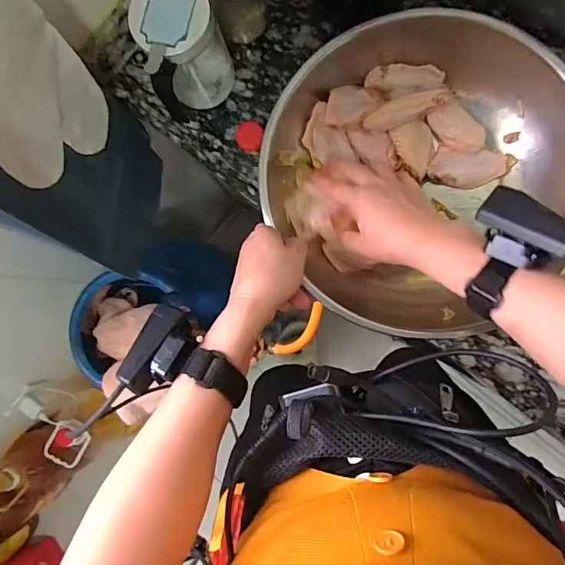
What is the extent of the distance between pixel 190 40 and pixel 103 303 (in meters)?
0.442

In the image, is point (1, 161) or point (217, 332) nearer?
point (217, 332)

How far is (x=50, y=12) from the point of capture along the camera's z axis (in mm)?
431

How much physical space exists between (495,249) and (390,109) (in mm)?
227

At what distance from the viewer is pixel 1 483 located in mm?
1004

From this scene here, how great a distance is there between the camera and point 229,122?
1.709 feet

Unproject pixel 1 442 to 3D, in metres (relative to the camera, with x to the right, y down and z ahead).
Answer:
(-0.660, 0.376, 1.038)

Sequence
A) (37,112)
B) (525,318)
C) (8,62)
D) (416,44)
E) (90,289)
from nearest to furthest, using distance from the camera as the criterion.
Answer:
1. (525,318)
2. (8,62)
3. (37,112)
4. (416,44)
5. (90,289)

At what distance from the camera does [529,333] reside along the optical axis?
314 mm

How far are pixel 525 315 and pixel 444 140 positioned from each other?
0.827 ft

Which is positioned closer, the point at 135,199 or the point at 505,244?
the point at 505,244

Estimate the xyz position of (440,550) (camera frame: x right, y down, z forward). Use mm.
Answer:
(90, 152, 258)

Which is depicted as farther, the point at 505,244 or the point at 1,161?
the point at 1,161

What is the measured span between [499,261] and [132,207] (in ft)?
1.433

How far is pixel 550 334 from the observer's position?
0.303m

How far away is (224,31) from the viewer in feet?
1.677

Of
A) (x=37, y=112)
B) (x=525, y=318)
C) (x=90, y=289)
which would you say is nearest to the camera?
(x=525, y=318)

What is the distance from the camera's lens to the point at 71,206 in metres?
0.472

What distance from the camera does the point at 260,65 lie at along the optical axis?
52.2cm

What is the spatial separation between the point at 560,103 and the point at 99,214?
0.493 meters

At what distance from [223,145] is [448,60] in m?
0.269

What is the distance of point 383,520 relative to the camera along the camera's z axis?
27.9 centimetres
